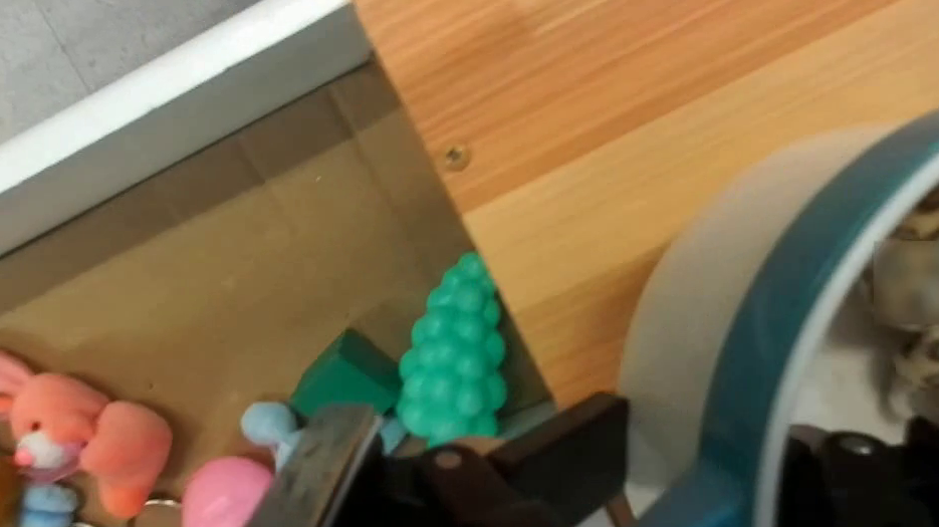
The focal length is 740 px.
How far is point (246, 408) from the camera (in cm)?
31.3
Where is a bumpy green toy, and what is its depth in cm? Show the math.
Location: (455, 360)
Edges: (407, 350), (508, 347)
Apparent size = sqrt((508 - 407)^2 + (350 - 347)^2) = 101 px
Actual size: about 3.9 cm
Depth = focal length * actual size / apparent size = 740 * 3.9 / 101 = 28.6 cm
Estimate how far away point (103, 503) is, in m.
0.311
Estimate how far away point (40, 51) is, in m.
0.681
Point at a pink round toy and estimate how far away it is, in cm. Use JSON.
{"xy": [224, 506], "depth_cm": 29.5}
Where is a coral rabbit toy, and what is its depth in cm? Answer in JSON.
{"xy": [94, 432], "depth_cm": 29.4}
